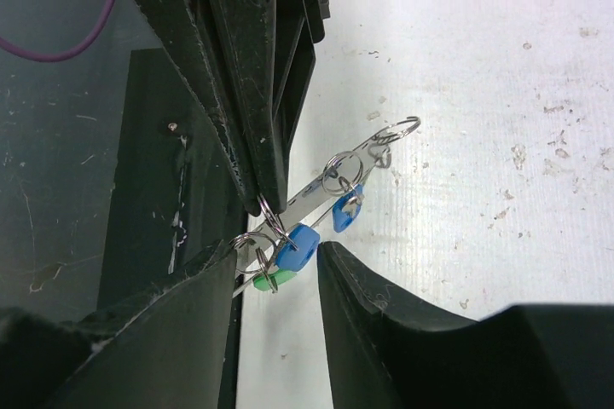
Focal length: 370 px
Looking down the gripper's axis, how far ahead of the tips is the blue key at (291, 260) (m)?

0.005 metres.

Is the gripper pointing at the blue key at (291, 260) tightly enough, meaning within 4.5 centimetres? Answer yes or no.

Yes.

